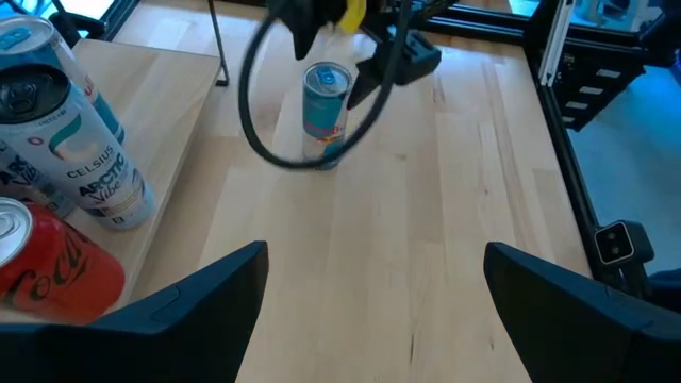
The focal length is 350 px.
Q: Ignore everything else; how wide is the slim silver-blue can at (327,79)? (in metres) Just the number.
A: 0.047
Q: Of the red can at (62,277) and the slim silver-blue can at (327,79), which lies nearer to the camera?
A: red can
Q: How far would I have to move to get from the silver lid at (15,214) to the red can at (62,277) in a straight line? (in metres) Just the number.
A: 0.050
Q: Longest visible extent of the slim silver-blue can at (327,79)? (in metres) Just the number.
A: 0.109
